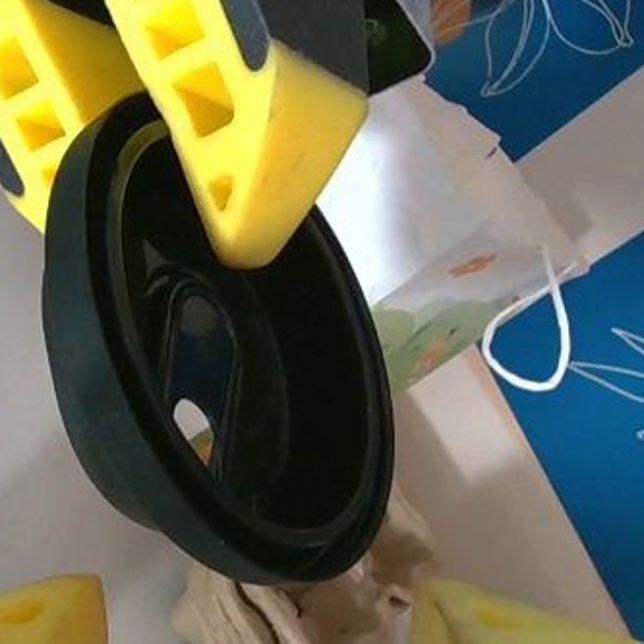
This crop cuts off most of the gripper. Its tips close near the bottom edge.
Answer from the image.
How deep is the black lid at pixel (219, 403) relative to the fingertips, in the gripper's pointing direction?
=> I'd say 57 millimeters.
